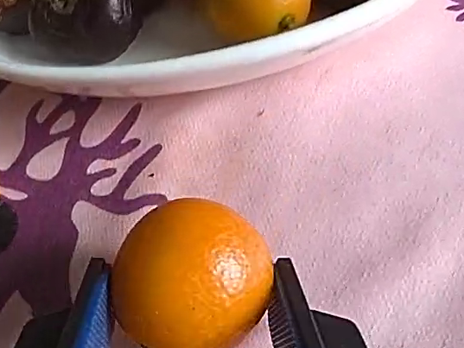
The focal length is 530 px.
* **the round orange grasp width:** 33mm.
